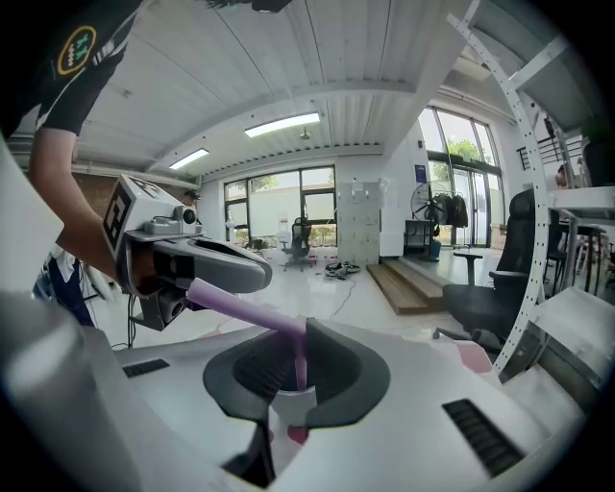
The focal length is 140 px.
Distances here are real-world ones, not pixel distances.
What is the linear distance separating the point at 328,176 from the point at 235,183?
2700mm

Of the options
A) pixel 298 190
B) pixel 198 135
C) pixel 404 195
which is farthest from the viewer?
pixel 298 190

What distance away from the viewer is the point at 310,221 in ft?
12.308

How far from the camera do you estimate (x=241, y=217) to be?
404.1cm

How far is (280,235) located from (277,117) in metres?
2.336

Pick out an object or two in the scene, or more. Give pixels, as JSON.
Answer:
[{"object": "straw", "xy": [241, 307]}]

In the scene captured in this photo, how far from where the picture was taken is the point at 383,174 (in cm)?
300.7

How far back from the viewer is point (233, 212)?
4069 millimetres

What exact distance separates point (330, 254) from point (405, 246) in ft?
5.820

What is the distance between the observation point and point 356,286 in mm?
2123

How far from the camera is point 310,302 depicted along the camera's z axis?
5.895 feet

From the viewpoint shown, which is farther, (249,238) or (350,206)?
(249,238)

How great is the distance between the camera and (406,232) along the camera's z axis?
2.907 metres

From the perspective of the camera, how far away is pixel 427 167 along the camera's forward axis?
109.12 inches

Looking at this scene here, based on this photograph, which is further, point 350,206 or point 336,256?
point 336,256

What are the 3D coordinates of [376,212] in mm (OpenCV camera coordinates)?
(1409, -646, 2764)

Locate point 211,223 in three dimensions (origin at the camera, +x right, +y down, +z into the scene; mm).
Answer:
(-2913, -646, 3963)

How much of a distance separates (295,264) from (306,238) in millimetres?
743
